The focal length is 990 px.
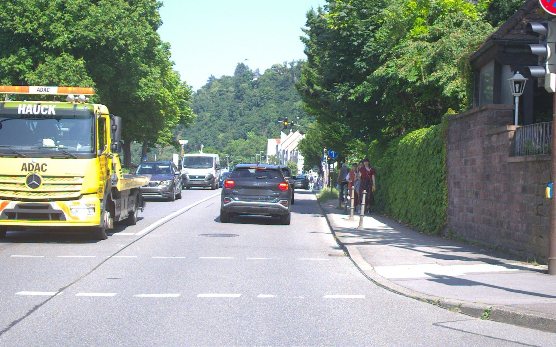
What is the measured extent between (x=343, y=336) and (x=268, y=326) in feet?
2.71

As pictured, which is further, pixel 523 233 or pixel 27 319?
pixel 523 233

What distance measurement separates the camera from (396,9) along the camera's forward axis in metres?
28.1

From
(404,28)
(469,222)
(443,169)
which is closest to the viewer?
(469,222)

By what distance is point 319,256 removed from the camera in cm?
1630

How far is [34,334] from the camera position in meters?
8.57

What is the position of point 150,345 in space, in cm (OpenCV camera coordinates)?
(-101, 141, 800)

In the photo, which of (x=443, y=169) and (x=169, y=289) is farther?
(x=443, y=169)

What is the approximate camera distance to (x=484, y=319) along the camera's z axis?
9.23m

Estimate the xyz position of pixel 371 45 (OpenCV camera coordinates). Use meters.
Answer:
(2.77, -3.61, 28.91)

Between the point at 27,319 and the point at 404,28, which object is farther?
the point at 404,28

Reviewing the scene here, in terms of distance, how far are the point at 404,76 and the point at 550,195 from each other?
13322mm

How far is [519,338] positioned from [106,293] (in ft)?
16.2

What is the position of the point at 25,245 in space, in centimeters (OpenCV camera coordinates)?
(-439, 132, 1737)

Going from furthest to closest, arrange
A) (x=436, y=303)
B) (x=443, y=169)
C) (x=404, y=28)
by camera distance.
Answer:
(x=404, y=28), (x=443, y=169), (x=436, y=303)

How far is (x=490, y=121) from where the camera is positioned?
17336 mm

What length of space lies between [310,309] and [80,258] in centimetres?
621

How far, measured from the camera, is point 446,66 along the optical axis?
2541cm

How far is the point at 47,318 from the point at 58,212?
335 inches

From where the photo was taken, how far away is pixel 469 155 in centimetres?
1906

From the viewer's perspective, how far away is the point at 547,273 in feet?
41.4

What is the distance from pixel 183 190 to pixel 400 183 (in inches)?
458

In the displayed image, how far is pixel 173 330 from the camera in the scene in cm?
878
